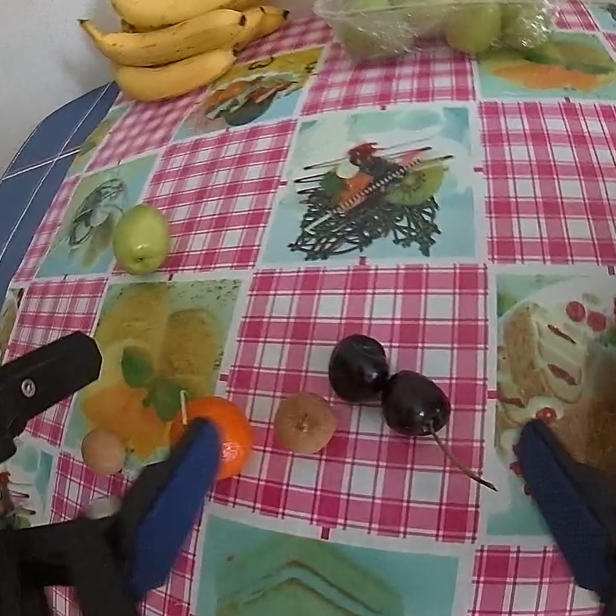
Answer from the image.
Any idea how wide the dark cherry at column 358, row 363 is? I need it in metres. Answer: 0.024 m
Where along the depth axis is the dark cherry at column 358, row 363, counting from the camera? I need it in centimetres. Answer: 16.2 cm
